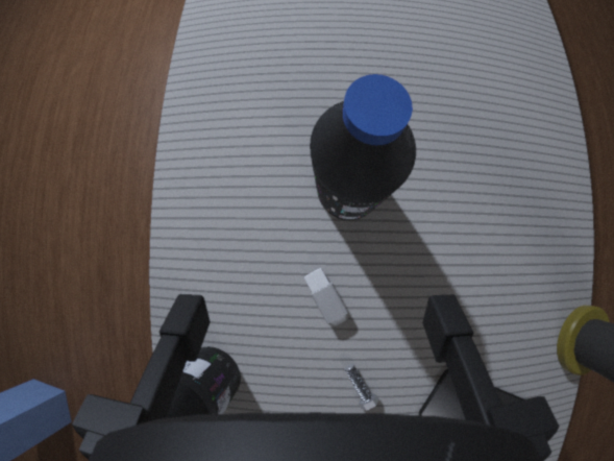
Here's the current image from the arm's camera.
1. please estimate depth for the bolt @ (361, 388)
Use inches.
around 12.1 inches
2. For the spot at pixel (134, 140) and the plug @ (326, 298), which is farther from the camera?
the spot at pixel (134, 140)
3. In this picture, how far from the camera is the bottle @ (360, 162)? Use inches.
around 6.4 inches
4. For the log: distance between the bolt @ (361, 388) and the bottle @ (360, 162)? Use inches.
around 9.6 inches
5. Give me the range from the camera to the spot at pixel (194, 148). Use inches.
around 13.6 inches
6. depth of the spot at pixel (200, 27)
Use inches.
around 14.0 inches
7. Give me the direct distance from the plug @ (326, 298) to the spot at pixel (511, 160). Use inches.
around 10.3 inches
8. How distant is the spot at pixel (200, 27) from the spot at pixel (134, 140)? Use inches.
around 31.8 inches
